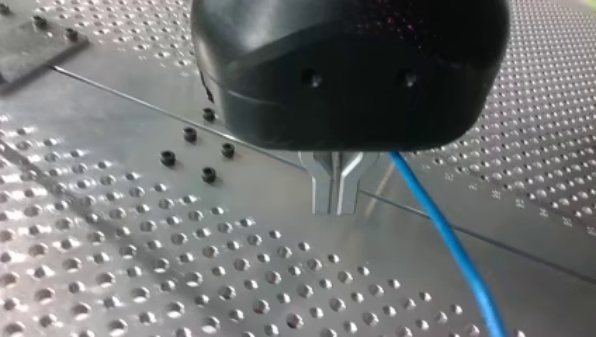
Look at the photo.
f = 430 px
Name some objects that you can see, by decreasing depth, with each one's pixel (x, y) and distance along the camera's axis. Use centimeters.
- black screw: [38, 21]; 36.9 cm
- black screw: [70, 34]; 36.4 cm
- black screw: [208, 114]; 33.4 cm
- black screw: [190, 134]; 31.2 cm
- black screw: [227, 149]; 31.0 cm
- black screw: [167, 157]; 29.1 cm
- black screw: [208, 174]; 28.9 cm

